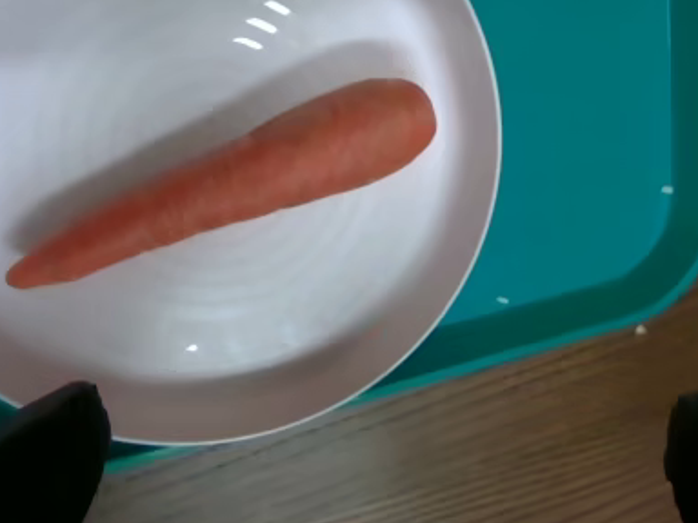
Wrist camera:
I need to know which of the white bowl at (93, 20) and the carrot at (348, 138) is closer to the gripper fingertips. Use a full sentence.
Of the white bowl at (93, 20) and the carrot at (348, 138), the one the claw is nearest to is the carrot.
